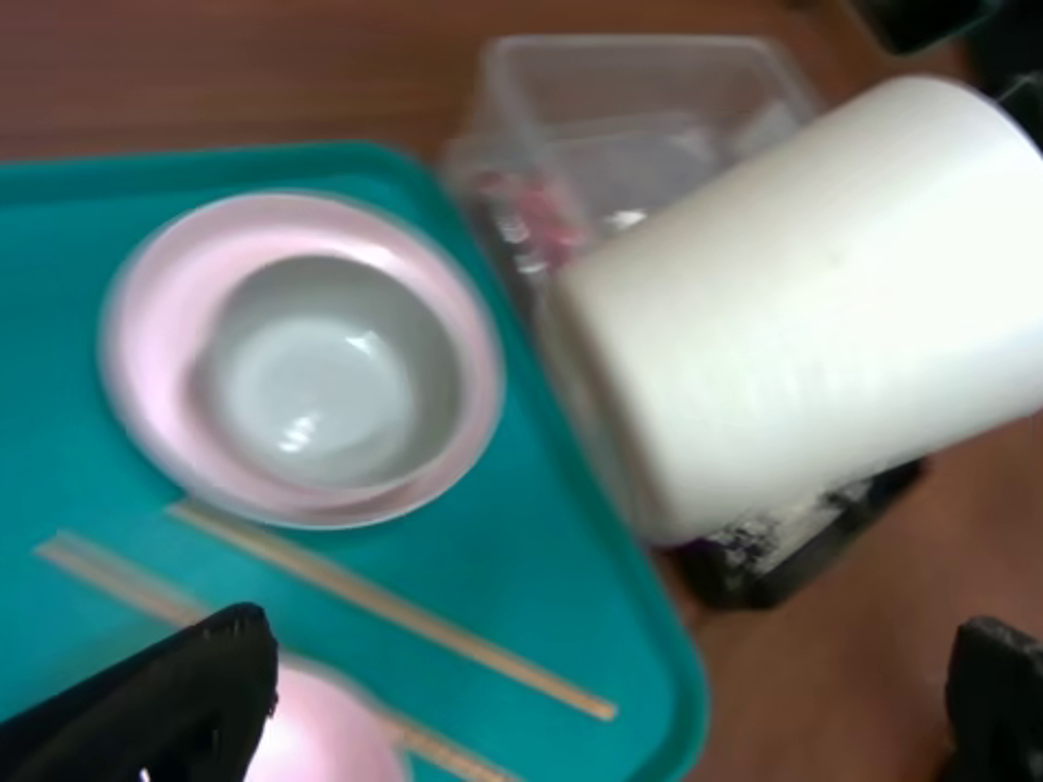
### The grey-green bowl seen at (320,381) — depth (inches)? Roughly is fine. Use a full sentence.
The camera is separated from the grey-green bowl seen at (320,381) by 14 in.

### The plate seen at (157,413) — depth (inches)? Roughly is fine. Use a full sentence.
The camera is separated from the plate seen at (157,413) by 12 in.

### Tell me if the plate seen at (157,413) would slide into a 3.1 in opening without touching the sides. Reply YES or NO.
NO

